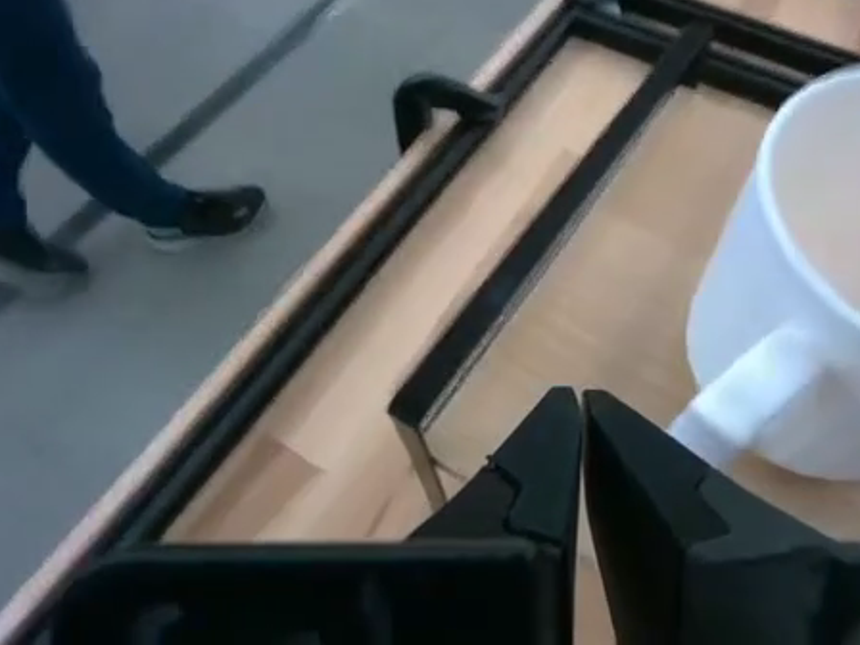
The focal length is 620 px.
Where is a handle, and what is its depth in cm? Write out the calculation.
Location: (741, 402)
Edges: (726, 372), (772, 420)
Apparent span = √((772 - 726)² + (420 - 372)²) = 66 px
Physical span ≈ 1.3 cm
Depth = focal length · physical span / apparent span = 620 · 1.3 / 66 = 12.2 cm
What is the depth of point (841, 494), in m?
0.19
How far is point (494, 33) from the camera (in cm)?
180.3
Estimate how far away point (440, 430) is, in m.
0.20
